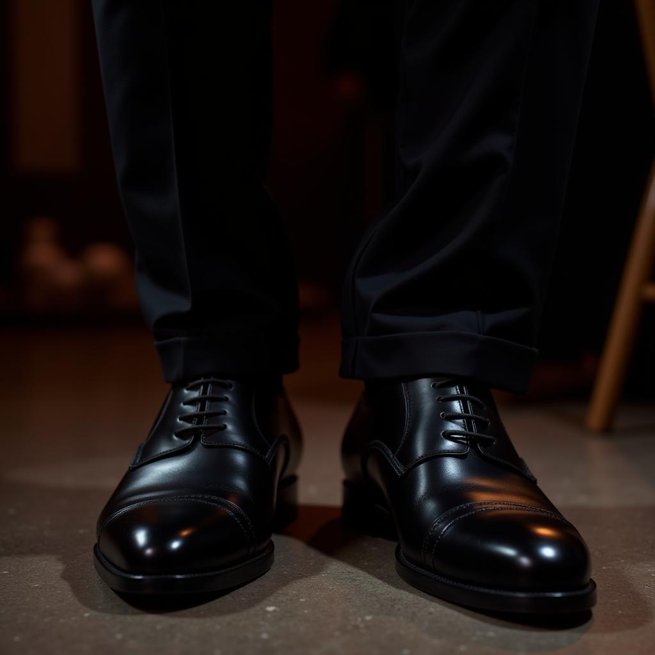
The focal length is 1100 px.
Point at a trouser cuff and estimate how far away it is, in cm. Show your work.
Location: (439, 359)
Edge pixels: (341, 351), (534, 363)
Size in pixels = sqrt((534 - 341)**2 + (363 - 351)**2) = 193 px
Real size ~ 11.9 cm
Distance = focal length * real size / size in pixels = 1100 * 11.9 / 193 = 67.8 cm
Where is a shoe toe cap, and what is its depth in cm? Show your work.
Location: (511, 551)
Edge pixels: (431, 544), (588, 557)
Size in pixels = sqrt((588 - 431)**2 + (557 - 544)**2) = 158 px
Real size ~ 8.4 cm
Distance = focal length * real size / size in pixels = 1100 * 8.4 / 158 = 58.5 cm
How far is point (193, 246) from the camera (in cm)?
70.8
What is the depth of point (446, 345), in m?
0.672
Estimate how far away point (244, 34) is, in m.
0.720
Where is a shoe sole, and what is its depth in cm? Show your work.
Location: (454, 589)
Edge pixels: (342, 516), (585, 610)
Size in pixels = sqrt((585 - 342)**2 + (610 - 516)**2) = 261 px
Real size ~ 14.2 cm
Distance = focal length * real size / size in pixels = 1100 * 14.2 / 261 = 59.8 cm
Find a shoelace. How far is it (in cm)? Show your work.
Location: (465, 415)
Edge pixels: (435, 384), (486, 444)
Size in pixels = sqrt((486 - 435)**2 + (444 - 384)**2) = 79 px
Real size ~ 4.7 cm
Distance = focal length * real size / size in pixels = 1100 * 4.7 / 79 = 65.4 cm
